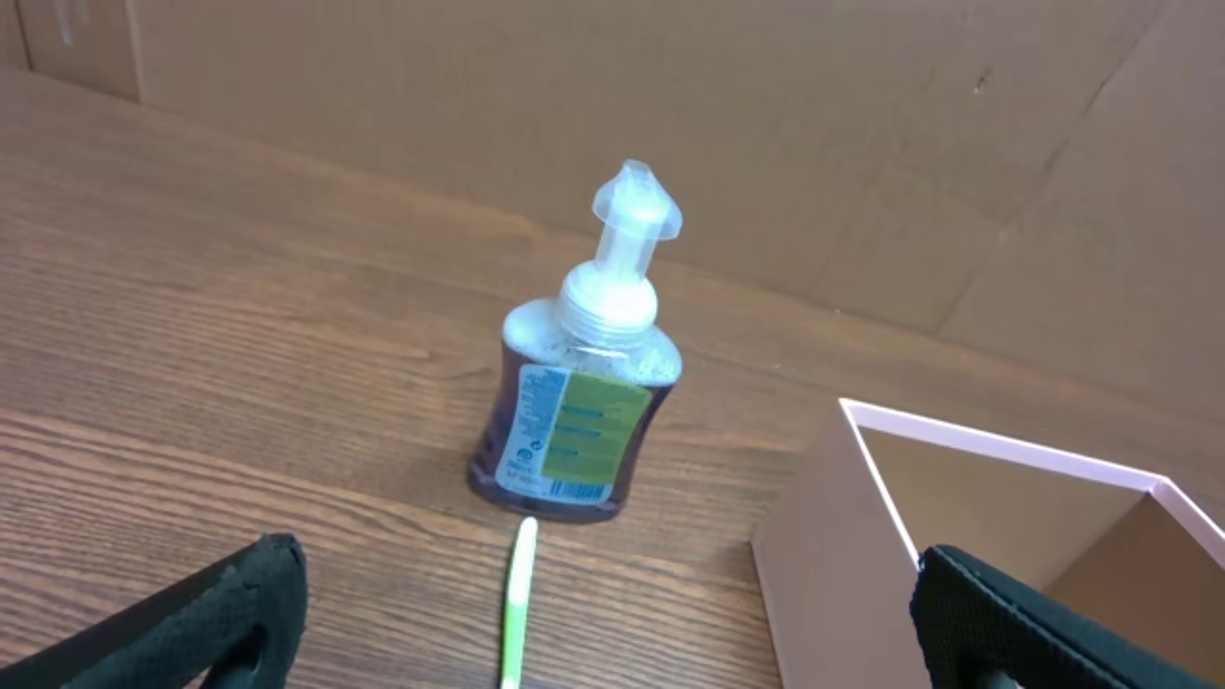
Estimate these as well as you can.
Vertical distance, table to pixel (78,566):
0mm
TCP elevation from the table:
164mm
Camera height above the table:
242mm
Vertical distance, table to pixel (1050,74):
255mm
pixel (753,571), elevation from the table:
0mm
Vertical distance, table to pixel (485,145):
57mm
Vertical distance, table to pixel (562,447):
51mm
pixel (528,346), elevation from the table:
96mm
